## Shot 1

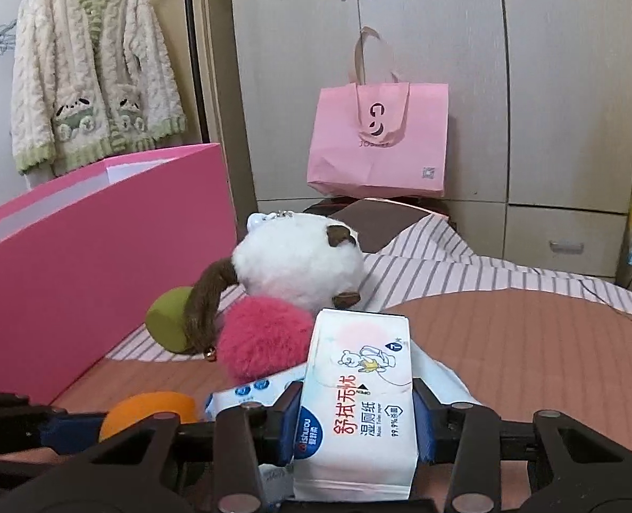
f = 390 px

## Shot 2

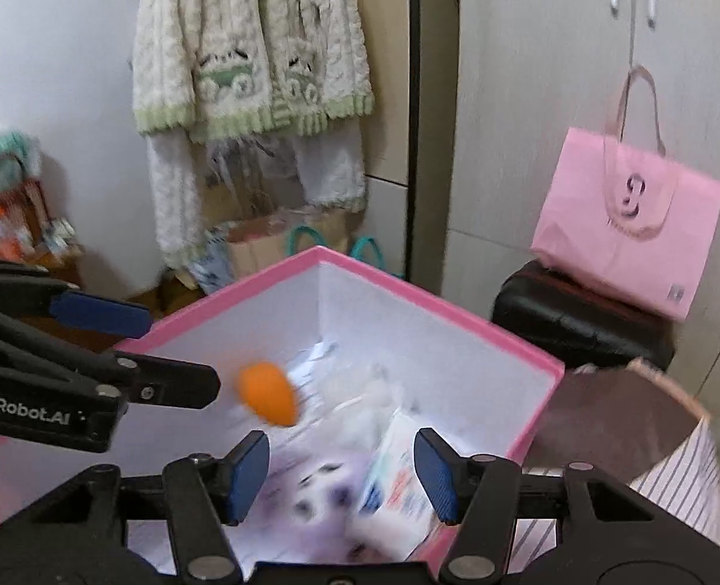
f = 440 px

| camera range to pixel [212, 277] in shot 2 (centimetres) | 128.6 |
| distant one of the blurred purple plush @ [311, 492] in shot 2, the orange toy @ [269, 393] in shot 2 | orange toy |
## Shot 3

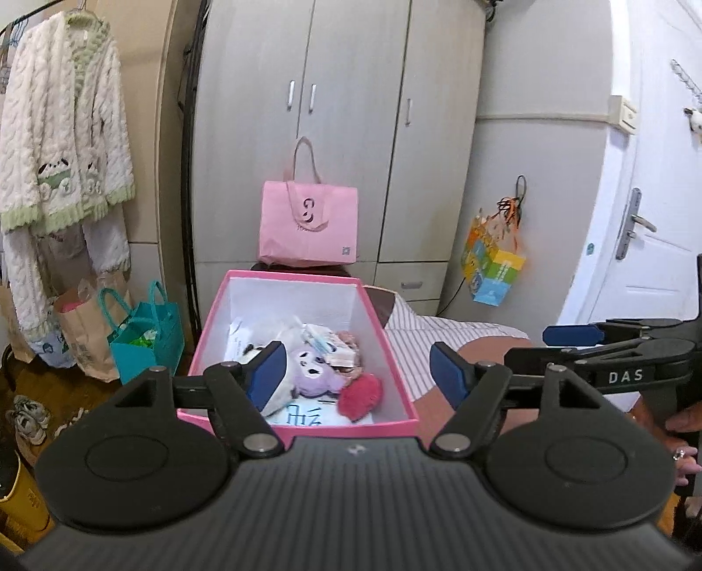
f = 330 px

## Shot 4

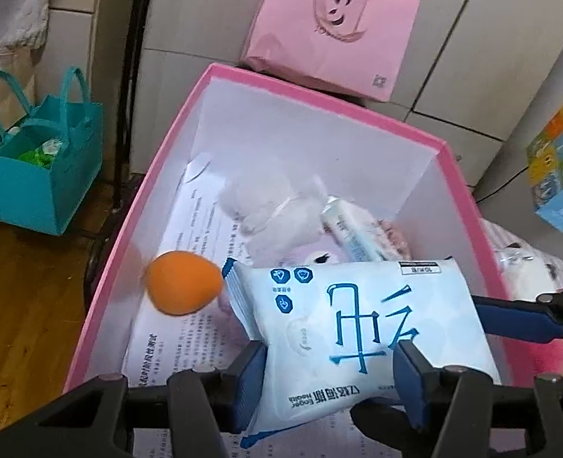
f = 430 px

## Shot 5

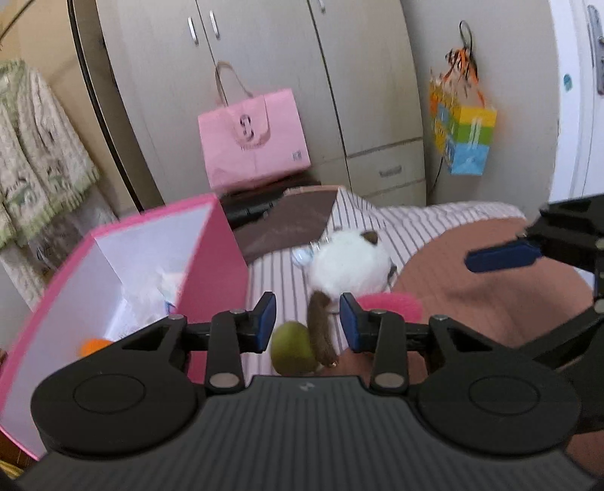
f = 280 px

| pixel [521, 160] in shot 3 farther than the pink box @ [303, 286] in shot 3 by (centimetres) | 47.4 |
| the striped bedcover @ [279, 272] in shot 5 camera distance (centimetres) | 33.2 |
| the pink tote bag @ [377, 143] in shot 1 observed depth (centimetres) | 84.5 |
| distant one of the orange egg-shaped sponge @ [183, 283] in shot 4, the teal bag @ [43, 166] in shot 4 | teal bag |
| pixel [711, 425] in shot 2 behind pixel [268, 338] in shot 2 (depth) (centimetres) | 43.3 |
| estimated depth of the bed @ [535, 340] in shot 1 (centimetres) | 21.7 |
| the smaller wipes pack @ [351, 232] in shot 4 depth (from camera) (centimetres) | 30.1 |
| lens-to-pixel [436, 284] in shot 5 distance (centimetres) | 26.3 |
